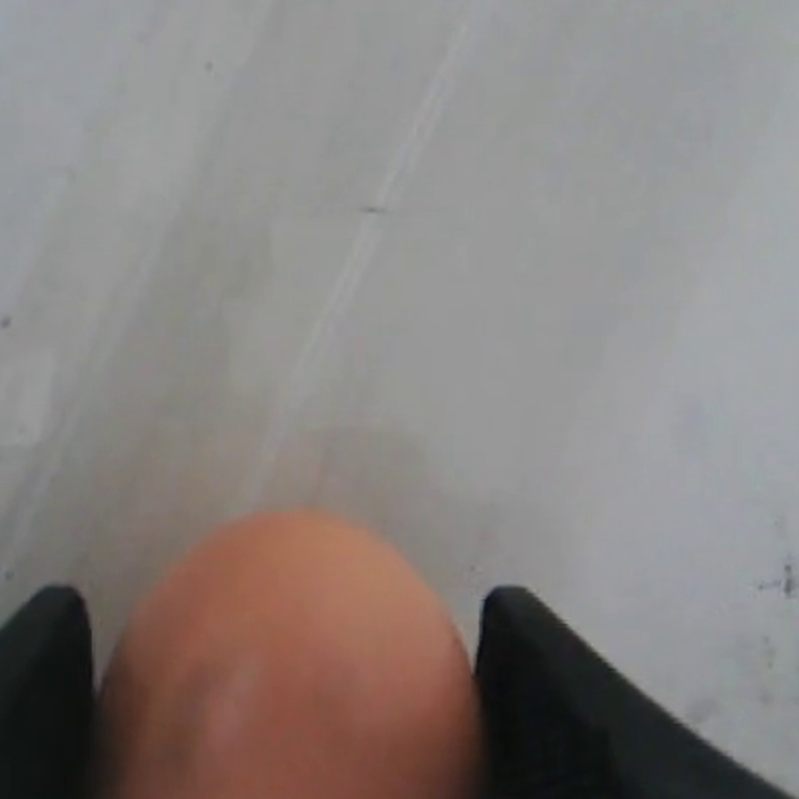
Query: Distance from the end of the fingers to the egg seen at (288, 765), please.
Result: Roughly 3 centimetres.
